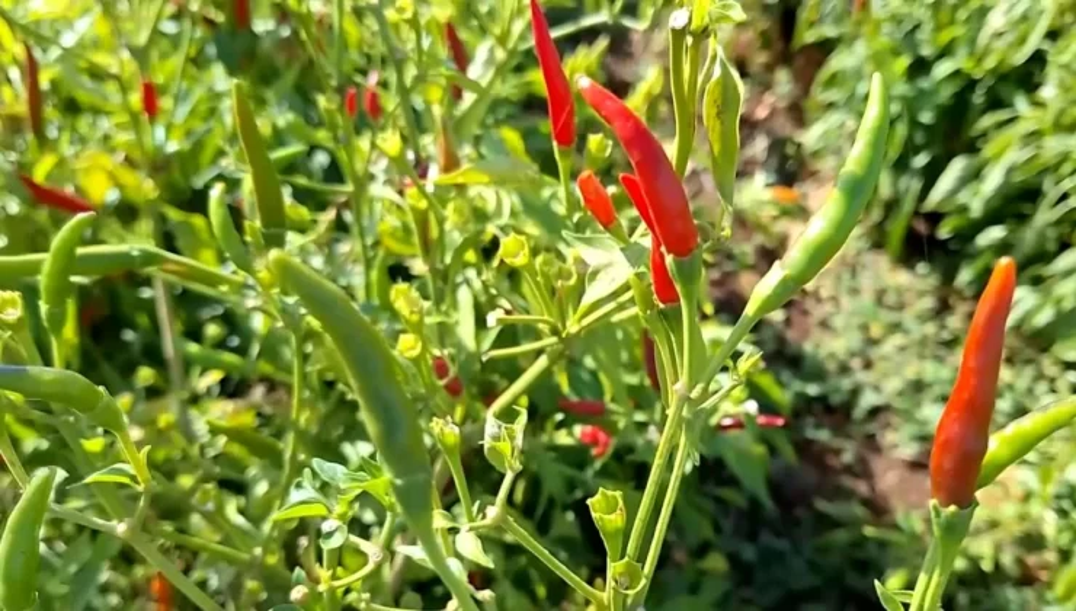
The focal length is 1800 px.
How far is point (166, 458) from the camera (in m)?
0.54
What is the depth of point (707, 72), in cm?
35.1
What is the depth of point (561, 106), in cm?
40.8
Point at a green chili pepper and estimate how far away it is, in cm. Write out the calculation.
Position in the image: (833, 213)
Opposite edges: (761, 317), (886, 88)
Span in pixels = √((886 − 761)² + (317 − 88)²) = 261 px
Actual span ≈ 4.8 cm
Depth = focal length × actual span ÷ span in pixels = 1800 × 4.8 ÷ 261 = 33.1 cm
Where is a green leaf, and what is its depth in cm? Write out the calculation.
Position in the image: (493, 173)
Opposite edges: (434, 181), (537, 170)
Span in pixels = √((537 − 434)² + (181 − 170)²) = 104 px
Actual span ≈ 2.6 cm
Depth = focal length × actual span ÷ span in pixels = 1800 × 2.6 ÷ 104 = 45.0 cm
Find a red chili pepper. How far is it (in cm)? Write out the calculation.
Position in the image: (972, 396)
Opposite edges: (945, 504), (1006, 256)
Span in pixels = √((1006 − 945)² + (504 − 256)²) = 255 px
Actual span ≈ 4.7 cm
Depth = focal length × actual span ÷ span in pixels = 1800 × 4.7 ÷ 255 = 33.2 cm
